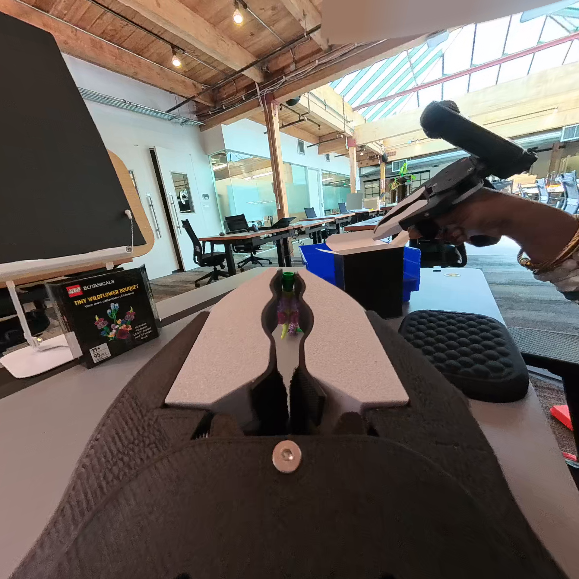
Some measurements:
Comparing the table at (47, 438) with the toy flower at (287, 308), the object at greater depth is the table.
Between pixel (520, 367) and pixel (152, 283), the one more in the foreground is pixel (520, 367).
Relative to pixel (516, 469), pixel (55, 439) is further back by 0.073 metres.
